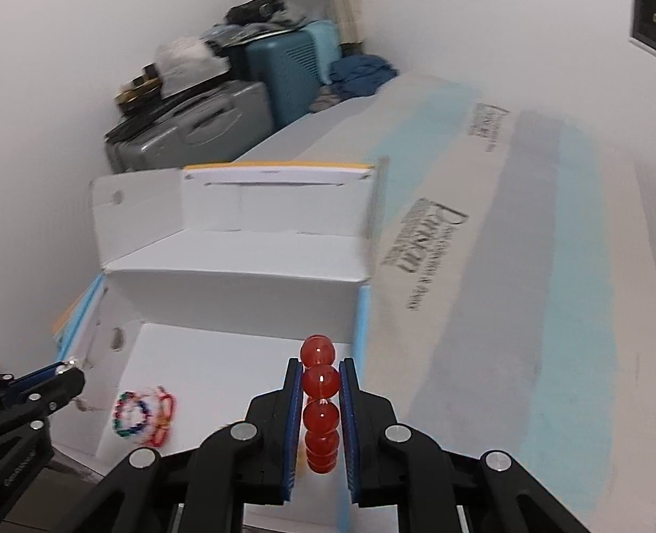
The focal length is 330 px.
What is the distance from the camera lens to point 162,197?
1.604 ft

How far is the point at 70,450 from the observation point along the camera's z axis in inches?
9.73

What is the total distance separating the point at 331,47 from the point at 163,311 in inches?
40.15

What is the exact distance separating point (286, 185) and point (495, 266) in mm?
366

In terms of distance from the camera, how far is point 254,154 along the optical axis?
815 millimetres

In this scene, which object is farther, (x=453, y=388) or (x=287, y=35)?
(x=287, y=35)

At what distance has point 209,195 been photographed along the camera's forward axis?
0.55 meters

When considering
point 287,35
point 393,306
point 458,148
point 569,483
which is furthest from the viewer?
point 287,35

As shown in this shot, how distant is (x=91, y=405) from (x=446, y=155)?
2.793 feet

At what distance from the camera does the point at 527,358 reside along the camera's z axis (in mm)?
366

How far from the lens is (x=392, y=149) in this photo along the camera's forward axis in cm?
75.3

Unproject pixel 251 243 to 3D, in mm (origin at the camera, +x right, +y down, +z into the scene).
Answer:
(-110, -34, 464)

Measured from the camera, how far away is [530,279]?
458mm

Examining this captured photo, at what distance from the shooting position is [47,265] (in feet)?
2.25

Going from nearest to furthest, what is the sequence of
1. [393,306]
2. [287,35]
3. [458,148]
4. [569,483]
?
[569,483]
[393,306]
[458,148]
[287,35]

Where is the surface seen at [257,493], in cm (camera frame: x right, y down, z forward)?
(-1.6, 5.2, 6.1)

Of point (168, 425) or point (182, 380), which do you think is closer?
point (168, 425)

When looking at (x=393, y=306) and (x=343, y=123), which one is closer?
(x=393, y=306)

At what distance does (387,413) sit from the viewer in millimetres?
88

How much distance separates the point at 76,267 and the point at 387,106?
1.07m

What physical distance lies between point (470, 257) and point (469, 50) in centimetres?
86.9

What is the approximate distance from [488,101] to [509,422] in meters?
0.98

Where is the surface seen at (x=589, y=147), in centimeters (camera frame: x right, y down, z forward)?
(81.2, -38.9, 73.2)
